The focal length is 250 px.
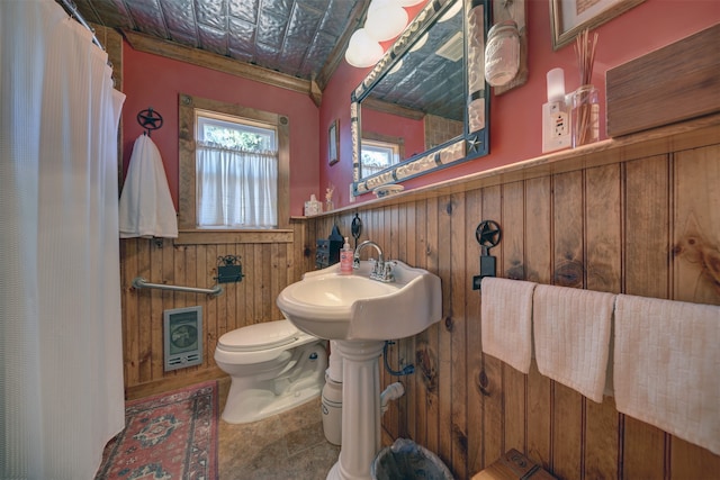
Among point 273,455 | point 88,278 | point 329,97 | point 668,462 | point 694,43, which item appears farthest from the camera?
point 329,97

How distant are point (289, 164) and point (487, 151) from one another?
5.51 feet

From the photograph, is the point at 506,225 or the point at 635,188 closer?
the point at 635,188

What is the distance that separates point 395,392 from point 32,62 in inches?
69.7

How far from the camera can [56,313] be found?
88cm

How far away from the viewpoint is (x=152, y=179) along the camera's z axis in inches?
61.8

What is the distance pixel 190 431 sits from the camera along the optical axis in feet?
4.38

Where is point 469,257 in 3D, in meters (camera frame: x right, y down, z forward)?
(0.36, 0.06, 0.83)

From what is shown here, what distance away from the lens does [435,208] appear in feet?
3.11

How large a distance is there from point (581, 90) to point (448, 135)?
43cm

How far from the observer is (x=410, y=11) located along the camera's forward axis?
1136mm

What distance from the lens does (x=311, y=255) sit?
2176 mm

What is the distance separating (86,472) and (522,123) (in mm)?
1937

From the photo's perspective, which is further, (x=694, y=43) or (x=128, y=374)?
(x=128, y=374)

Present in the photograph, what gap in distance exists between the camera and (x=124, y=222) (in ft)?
4.98

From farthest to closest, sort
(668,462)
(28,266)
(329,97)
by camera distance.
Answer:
1. (329,97)
2. (28,266)
3. (668,462)

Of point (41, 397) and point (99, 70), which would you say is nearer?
point (41, 397)

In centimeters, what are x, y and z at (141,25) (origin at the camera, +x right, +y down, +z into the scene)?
(-138, -136, 158)

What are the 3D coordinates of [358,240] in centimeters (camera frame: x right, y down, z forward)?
(-1, 0, 149)

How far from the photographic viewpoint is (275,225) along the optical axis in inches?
80.9

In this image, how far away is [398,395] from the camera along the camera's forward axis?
3.55 ft

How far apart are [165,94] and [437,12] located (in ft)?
5.95

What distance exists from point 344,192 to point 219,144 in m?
1.02
